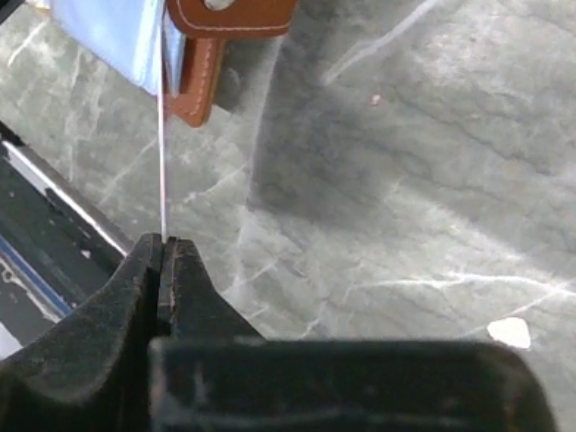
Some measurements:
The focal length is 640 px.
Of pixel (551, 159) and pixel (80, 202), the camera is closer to pixel (551, 159).
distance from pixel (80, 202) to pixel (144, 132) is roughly 0.058 m
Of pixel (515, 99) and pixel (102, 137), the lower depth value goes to pixel (515, 99).
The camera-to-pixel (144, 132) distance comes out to 0.224 m.
